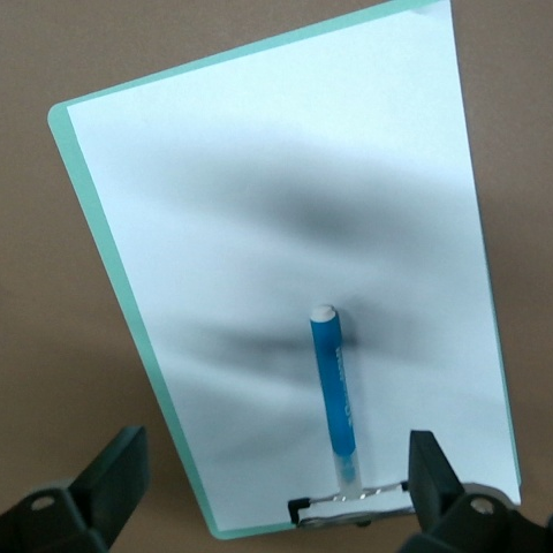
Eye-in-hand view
Which side would I find the blue marker seen at <325, 319> on relative to my fingers, left or right?

right

How far is the blue marker seen at <325, 319> beyond where the jaws currently end, along the gripper axis?

3.9 inches

For the fingers to point straight at the clipboard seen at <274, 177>, how much horizontal and vertical travel is needed?

0.3 inches left, then 4.1 inches up

How far ahead, along the approach direction, is the clipboard from the gripper fingers?

3.9 inches

Am I supposed to move up or down in my camera frame to point at the blue marker seen at <325, 319>?

up

